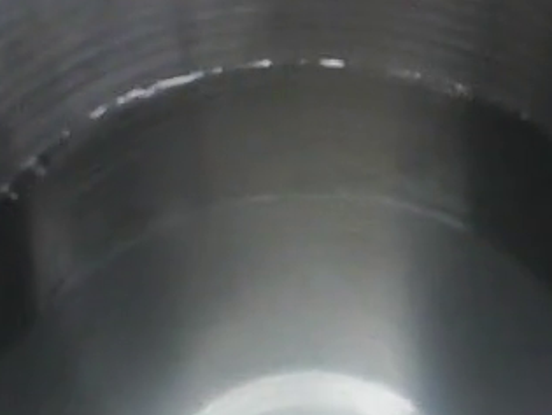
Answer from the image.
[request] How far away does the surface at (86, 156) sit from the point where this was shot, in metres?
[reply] About 0.116 m.
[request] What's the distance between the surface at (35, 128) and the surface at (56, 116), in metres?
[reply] About 0.003 m, straight-line.
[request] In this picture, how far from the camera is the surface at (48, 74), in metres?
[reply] Estimated at 0.106 m.
